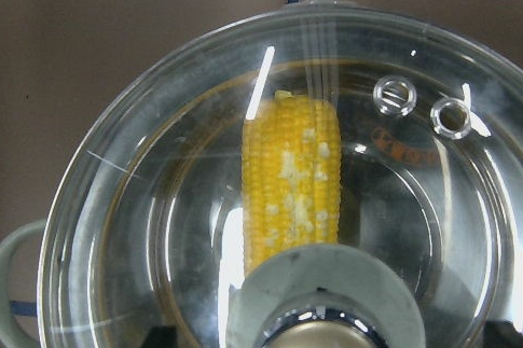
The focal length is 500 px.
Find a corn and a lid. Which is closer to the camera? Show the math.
Corn: pixel (291, 141), depth: about 24.3 cm
Lid: pixel (370, 131), depth: about 28.6 cm
Compare the depths: 24.3 < 28.6
Closer to the camera: corn
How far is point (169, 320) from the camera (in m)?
0.284
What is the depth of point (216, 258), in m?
0.296
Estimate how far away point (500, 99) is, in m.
0.201
